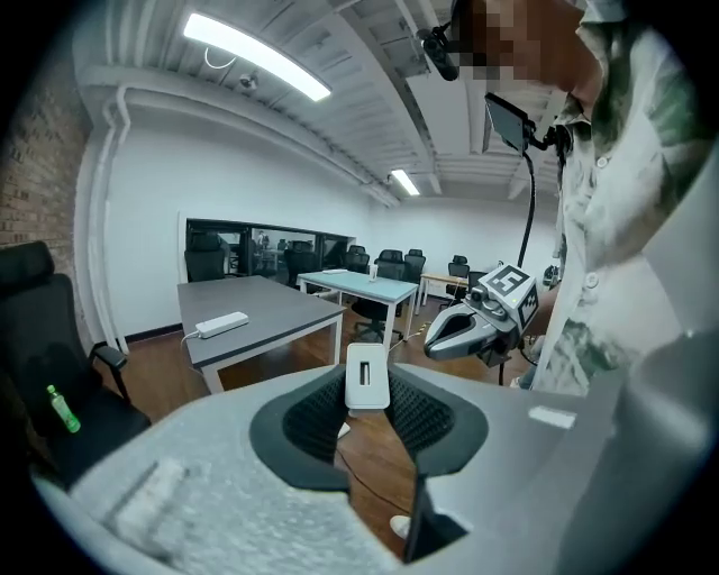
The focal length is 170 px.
Question: between the surface at (x=291, y=175) and the surface at (x=403, y=197) which is further from camera
Tell me briefly.
Answer: It would be the surface at (x=403, y=197).

Question: How long would a straight line from the surface at (x=411, y=327) to the surface at (x=352, y=143) be? Tell me briefly.
Answer: Roughly 10.4 ft in a straight line.

Question: Which of the two, the surface at (x=228, y=376) or the surface at (x=411, y=327), is further from the camera? Tell me briefly.
Answer: The surface at (x=411, y=327) is the more distant one.

Question: What's the z-distance of the surface at (x=352, y=143) from the camera? Tell me briefly.
Answer: About 7.7 ft from the camera.

